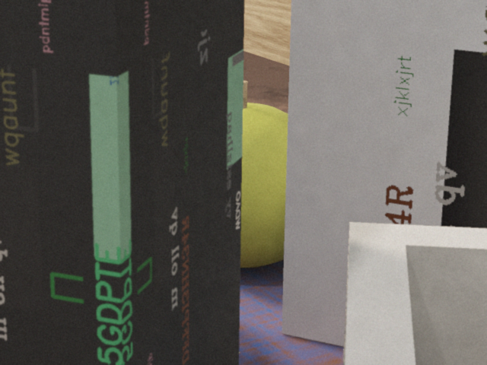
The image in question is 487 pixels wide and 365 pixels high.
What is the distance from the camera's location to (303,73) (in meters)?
0.38

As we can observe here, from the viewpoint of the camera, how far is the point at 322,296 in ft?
1.31

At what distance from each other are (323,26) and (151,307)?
0.462 feet

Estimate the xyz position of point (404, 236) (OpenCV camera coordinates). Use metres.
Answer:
(0.040, 0.013, 0.295)

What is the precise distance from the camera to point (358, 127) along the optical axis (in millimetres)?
375

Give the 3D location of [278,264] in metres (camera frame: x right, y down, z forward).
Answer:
(0.014, 0.032, 0.468)

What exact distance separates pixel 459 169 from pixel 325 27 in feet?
0.20

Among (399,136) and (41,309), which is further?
(399,136)

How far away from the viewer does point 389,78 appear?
36.6 centimetres

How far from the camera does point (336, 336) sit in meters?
0.40

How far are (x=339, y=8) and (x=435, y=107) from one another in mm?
42

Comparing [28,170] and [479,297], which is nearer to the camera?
[28,170]

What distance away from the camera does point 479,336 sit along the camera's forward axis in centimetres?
29.6

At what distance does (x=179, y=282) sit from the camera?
0.898 ft

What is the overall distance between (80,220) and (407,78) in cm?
15.3

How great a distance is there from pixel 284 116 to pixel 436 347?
0.556ft

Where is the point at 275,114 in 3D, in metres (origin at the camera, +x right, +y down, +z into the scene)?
(0.012, -0.026, 0.450)

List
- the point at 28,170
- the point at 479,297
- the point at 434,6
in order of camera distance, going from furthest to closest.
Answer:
the point at 434,6
the point at 479,297
the point at 28,170

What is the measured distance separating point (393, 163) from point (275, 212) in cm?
7.1

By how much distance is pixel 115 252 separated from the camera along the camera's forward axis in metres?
0.24

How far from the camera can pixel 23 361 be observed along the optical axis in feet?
0.84

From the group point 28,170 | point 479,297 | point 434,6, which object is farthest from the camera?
point 434,6
